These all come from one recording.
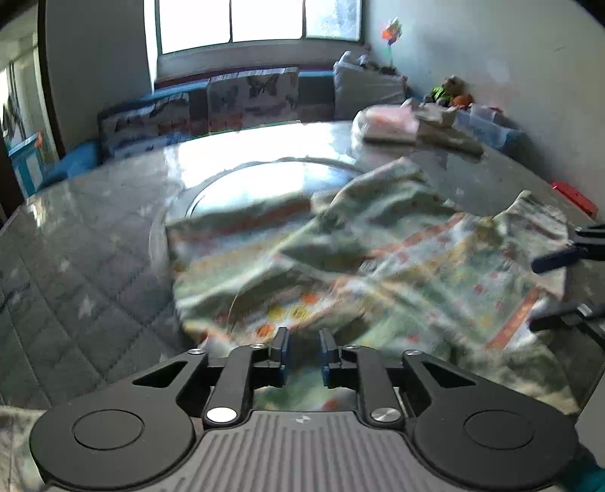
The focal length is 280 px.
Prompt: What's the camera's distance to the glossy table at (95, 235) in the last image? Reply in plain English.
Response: 29.0 centimetres.

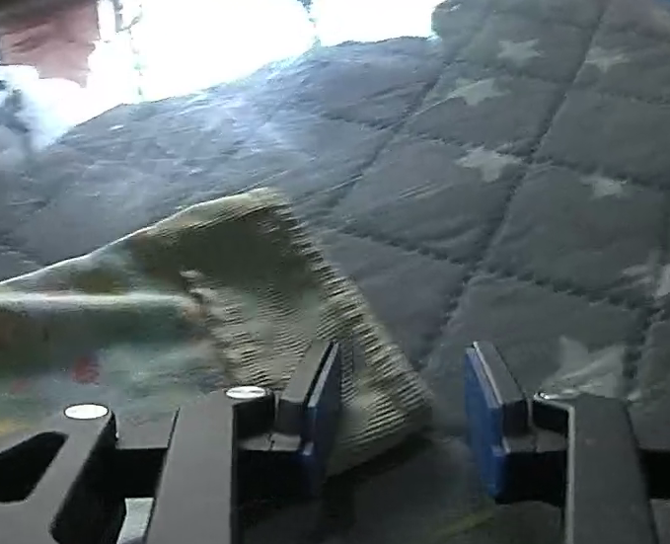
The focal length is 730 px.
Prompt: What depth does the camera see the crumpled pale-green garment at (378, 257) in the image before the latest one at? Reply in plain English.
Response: About 24.3 centimetres.

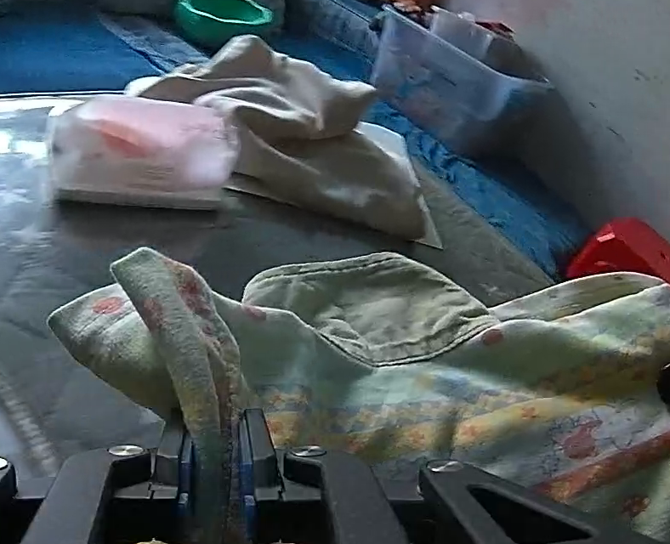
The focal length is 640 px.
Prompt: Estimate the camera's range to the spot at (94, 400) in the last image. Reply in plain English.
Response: About 28.8 centimetres.

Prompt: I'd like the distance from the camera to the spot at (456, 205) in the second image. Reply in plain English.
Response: 22.8 centimetres or so.

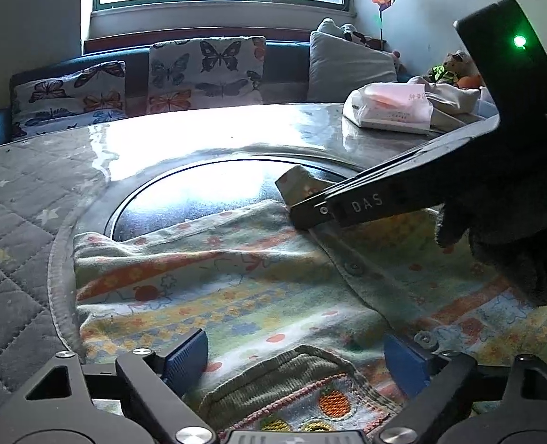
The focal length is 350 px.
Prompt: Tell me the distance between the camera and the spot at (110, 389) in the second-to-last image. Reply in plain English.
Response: The camera is 29.6 centimetres from the spot at (110, 389) in the second-to-last image.

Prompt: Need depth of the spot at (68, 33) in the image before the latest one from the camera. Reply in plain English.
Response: It's 143.4 centimetres away.

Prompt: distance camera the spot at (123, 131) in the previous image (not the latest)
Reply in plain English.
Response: Roughly 39.4 centimetres.

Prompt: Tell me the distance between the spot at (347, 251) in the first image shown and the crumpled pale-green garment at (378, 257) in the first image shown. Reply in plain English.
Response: That's roughly 2.9 centimetres.

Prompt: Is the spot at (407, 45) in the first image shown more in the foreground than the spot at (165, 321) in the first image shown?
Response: No.

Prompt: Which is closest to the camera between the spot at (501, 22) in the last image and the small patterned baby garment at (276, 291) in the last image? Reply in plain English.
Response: The closer one is the spot at (501, 22) in the last image.

